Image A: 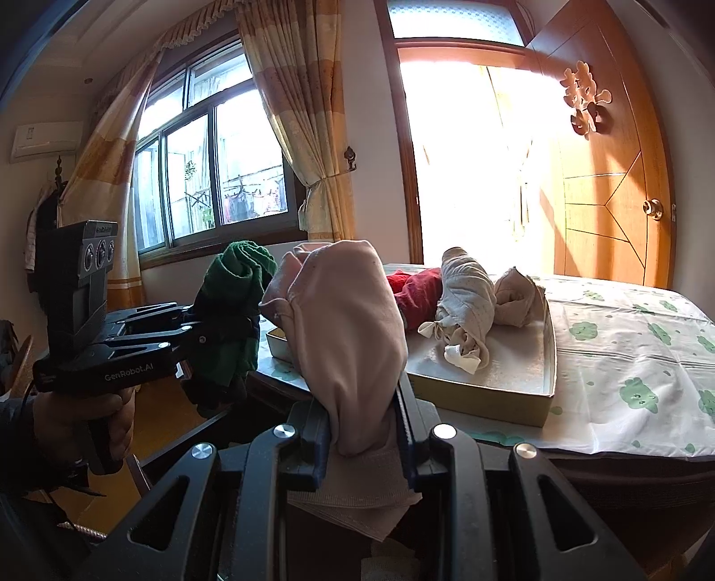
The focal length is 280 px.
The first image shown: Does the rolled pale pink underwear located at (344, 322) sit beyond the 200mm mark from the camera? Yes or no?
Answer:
No.
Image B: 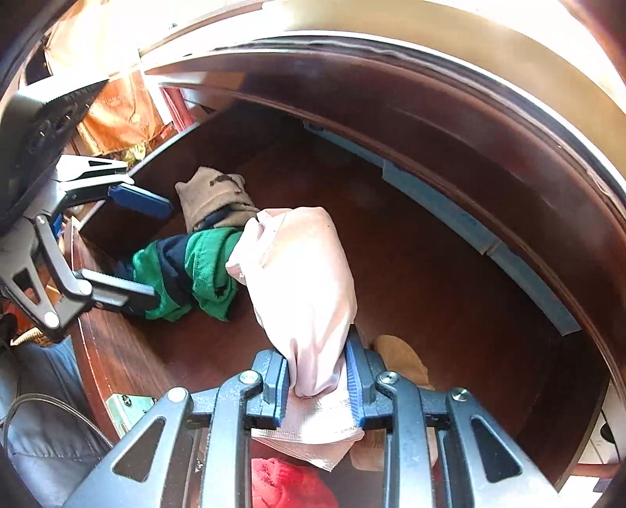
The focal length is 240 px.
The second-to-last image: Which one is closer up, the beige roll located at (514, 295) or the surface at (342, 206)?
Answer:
The beige roll located at (514, 295) is closer to the camera.
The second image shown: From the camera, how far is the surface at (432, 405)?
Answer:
It's roughly 62mm from the lens.
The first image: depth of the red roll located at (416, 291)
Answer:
The camera is 347mm from the red roll located at (416, 291).
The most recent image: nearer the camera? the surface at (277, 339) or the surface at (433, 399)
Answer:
The surface at (433, 399) sits closer.
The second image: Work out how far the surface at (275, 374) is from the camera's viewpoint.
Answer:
I'd estimate 78mm.
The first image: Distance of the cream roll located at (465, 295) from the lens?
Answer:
It's 284mm away.
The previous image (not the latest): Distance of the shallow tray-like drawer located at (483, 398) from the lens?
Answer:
About 180mm.
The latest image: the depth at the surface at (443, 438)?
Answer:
It's 55mm away.
